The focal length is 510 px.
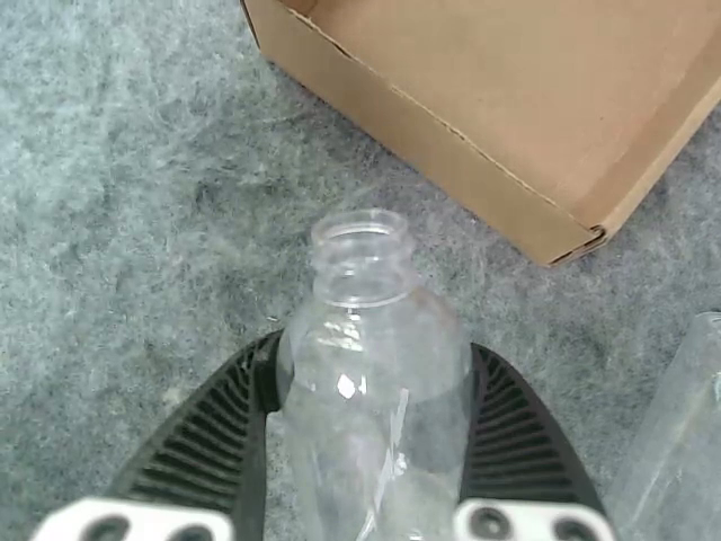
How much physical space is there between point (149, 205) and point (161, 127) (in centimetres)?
3.4

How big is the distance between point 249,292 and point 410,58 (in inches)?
4.75

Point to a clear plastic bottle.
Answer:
(363, 282)

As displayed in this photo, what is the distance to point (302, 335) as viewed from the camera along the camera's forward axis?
0.119m

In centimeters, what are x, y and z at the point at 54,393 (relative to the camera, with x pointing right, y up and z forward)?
(-12.6, -4.9, 20.3)

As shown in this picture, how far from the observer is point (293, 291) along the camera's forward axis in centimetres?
20.6

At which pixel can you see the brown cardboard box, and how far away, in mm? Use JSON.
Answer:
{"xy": [428, 134], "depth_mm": 174}

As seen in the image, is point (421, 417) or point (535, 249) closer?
point (421, 417)

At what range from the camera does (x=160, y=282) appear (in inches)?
8.19

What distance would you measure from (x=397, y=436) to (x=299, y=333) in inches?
1.29

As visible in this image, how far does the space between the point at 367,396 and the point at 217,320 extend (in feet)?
0.367

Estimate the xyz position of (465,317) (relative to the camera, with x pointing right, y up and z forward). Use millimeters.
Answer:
(38, -18, 204)

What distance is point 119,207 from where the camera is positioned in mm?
213

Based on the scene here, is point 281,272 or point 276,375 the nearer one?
point 276,375

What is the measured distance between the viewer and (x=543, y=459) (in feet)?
0.296

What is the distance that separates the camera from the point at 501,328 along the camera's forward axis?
7.98 inches

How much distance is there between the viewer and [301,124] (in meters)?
0.217

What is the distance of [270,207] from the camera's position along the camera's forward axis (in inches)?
8.33
